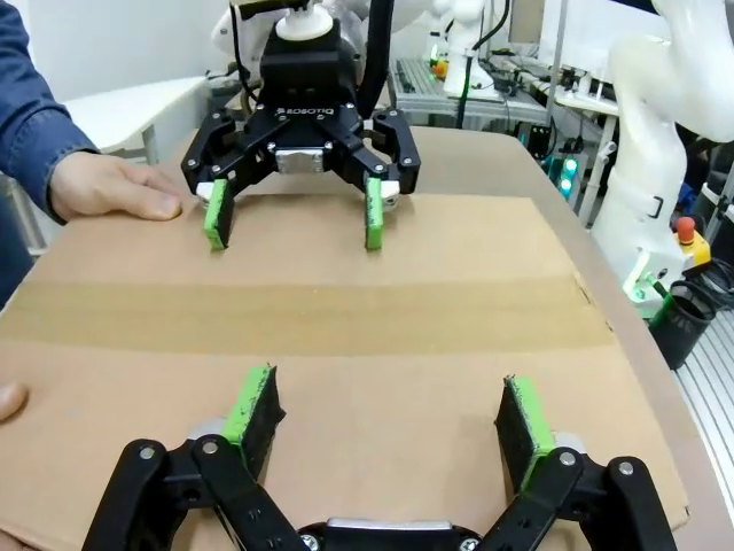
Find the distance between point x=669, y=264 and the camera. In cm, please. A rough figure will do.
approximately 55 cm

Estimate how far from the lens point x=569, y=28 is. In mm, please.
approximately 1325 mm

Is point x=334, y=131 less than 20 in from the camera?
yep

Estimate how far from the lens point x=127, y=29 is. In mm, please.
approximately 1511 mm

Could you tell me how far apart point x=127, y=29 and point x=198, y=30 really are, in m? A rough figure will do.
approximately 0.67 m

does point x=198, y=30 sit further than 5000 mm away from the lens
nope

